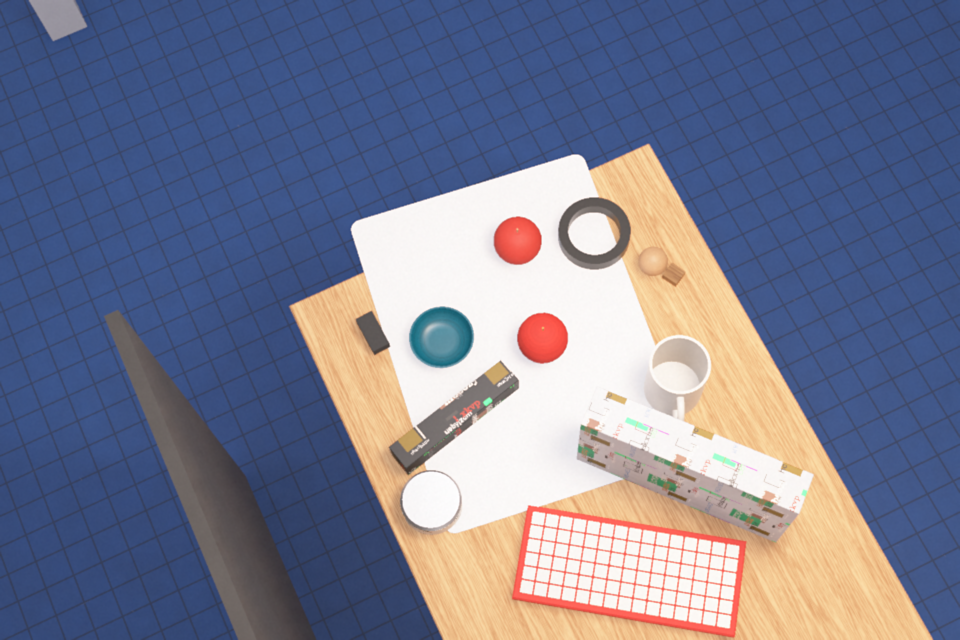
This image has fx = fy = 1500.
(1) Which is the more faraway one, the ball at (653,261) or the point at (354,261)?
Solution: point at (354,261)
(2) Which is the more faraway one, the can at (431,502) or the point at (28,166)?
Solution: point at (28,166)
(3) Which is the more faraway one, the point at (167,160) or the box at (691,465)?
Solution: point at (167,160)
